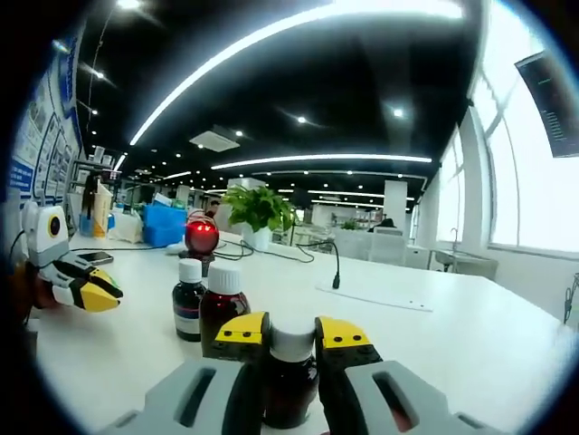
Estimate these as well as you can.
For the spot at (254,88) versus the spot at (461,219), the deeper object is the spot at (254,88).
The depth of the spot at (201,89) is 225 cm.
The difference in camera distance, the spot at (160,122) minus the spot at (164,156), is -152 cm.
